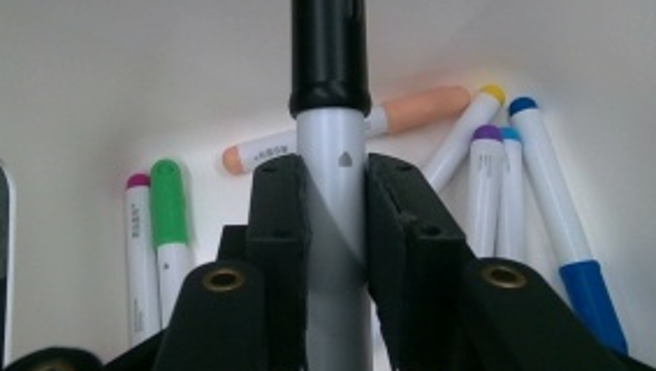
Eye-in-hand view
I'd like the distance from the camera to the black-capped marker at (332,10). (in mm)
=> 108
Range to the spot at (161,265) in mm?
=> 237
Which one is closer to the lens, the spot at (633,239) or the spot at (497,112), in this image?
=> spot at (633,239)
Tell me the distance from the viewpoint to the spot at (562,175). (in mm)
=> 255
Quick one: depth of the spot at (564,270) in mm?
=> 243
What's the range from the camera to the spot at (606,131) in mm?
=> 236
